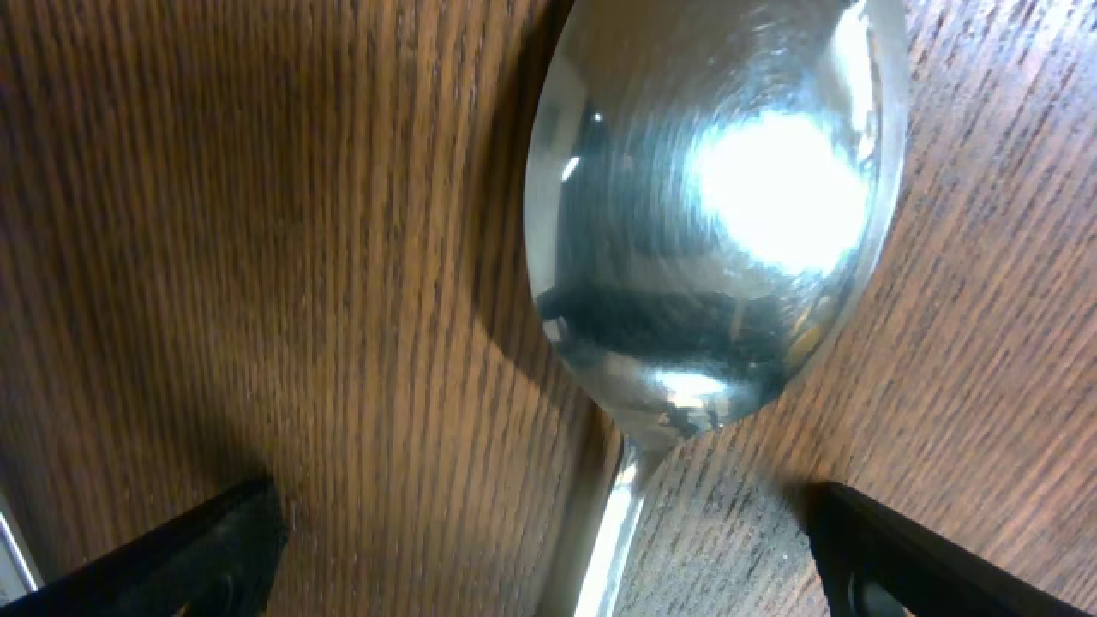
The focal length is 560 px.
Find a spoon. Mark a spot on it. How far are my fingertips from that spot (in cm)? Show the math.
Where the fingertips would meet: at (542, 510), depth ≈ 9.5 cm
Spoon: at (713, 165), depth ≈ 6.1 cm
Ahead = object depth − fingertip depth = 6.1 − 9.5 = -3.4 cm
Right of the fingertips ≈ 1.9 cm
Down from the fingertips ≈ -5.0 cm
Straight-line distance = √(ahead² + right² + down²) = √((-3.4)² + 1.9² + (-5.0)²) = 6.3 cm
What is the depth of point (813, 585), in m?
0.103
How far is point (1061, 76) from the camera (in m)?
0.065
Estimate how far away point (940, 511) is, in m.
0.094
